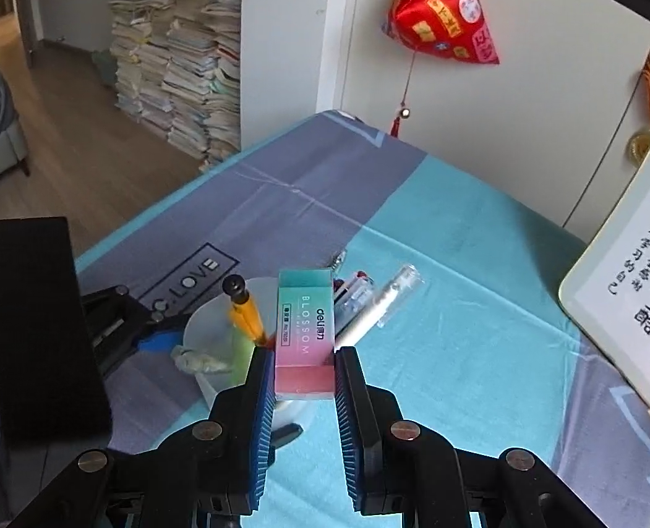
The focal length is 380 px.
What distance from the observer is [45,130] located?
4.454 ft

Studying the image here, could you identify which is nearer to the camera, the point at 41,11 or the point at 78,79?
the point at 78,79

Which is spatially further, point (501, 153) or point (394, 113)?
point (394, 113)

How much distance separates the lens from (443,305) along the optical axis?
32.3 cm

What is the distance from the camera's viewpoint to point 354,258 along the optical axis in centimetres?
34.7

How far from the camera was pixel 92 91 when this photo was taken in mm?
1623

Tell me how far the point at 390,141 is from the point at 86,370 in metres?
0.488

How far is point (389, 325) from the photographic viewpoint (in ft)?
0.997

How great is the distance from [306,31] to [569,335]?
0.666 m

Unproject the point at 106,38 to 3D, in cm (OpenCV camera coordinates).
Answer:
(-132.7, -139.1, 175.7)

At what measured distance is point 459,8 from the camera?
1.398 ft

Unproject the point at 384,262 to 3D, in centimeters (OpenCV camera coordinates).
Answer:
(5.5, -0.1, 34.9)

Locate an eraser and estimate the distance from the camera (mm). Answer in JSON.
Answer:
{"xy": [303, 332], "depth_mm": 128}

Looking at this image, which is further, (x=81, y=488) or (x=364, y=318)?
(x=364, y=318)

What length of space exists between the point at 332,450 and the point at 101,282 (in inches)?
9.13

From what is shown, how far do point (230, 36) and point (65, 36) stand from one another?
245.3 centimetres

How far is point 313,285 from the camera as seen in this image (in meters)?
0.144

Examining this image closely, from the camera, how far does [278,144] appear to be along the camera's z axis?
45.5 centimetres
